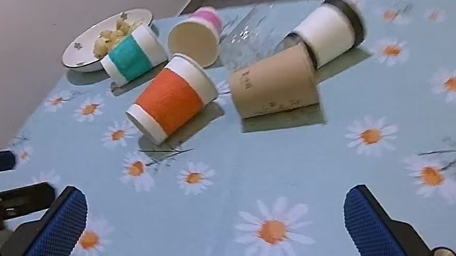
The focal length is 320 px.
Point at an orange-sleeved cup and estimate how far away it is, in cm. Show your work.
Location: (183, 88)
Endpoints: (142, 132), (202, 68)
Apparent span = √((202 - 142)² + (132 - 68)²) = 88 px
Physical span ≈ 9.6 cm
Depth = focal length × physical span / apparent span = 320 × 9.6 / 88 = 34.9 cm
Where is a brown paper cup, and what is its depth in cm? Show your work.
Location: (279, 81)
Endpoints: (231, 91), (314, 72)
Apparent span = √((314 - 231)² + (91 - 72)²) = 85 px
Physical span ≈ 8.7 cm
Depth = focal length × physical span / apparent span = 320 × 8.7 / 85 = 32.8 cm
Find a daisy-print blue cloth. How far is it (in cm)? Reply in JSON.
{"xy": [215, 230], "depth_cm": 26.7}
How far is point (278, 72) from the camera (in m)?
0.315
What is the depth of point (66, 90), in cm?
56.1
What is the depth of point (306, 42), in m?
0.355
